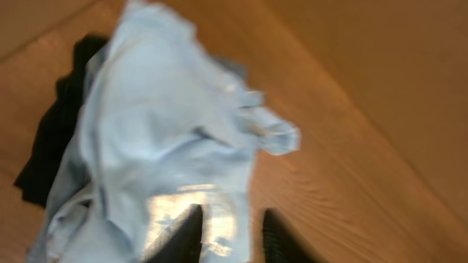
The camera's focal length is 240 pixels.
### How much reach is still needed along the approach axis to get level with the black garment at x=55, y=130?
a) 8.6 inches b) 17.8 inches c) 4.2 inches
a)

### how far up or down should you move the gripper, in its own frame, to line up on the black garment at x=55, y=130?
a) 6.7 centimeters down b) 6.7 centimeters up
a)

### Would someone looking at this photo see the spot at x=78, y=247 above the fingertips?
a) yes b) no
b)

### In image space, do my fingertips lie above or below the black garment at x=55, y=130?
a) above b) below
b)

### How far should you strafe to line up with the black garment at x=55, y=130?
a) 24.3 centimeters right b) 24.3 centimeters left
b)

